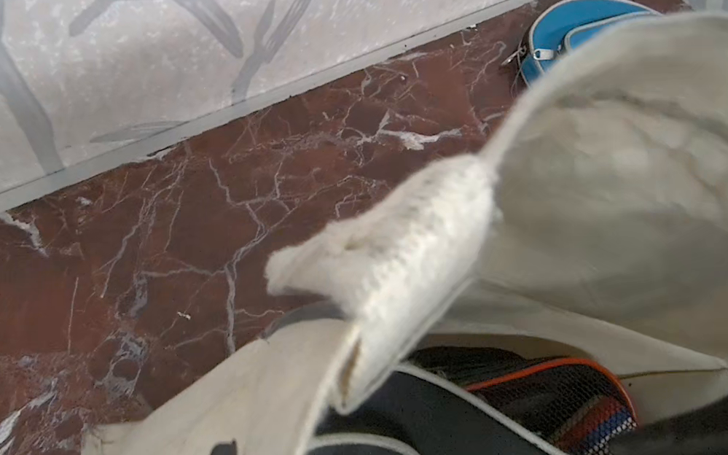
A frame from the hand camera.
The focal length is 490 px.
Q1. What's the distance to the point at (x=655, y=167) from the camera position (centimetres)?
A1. Relative to the camera, the point at (x=655, y=167) sits at a depth of 19.0 cm.

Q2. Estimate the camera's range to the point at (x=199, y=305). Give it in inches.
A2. From where the picture was taken, the point at (x=199, y=305) is about 15.4 in away.

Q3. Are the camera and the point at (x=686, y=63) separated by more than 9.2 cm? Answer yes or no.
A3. yes

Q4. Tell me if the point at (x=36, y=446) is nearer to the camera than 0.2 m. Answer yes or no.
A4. no

